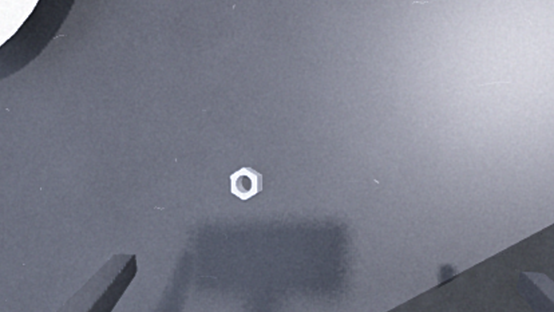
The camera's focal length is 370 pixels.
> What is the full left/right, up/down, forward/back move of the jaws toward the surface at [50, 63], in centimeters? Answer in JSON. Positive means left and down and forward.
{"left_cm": 14.9, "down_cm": -4.5, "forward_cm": 13.0}
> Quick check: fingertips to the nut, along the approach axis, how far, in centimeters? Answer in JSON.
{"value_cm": 7.8}
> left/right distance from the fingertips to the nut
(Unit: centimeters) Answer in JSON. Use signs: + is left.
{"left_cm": 3.6}
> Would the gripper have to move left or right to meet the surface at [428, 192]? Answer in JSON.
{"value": "right"}
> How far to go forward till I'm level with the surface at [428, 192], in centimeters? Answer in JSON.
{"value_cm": 5.8}
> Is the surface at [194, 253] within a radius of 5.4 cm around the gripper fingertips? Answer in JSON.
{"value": false}
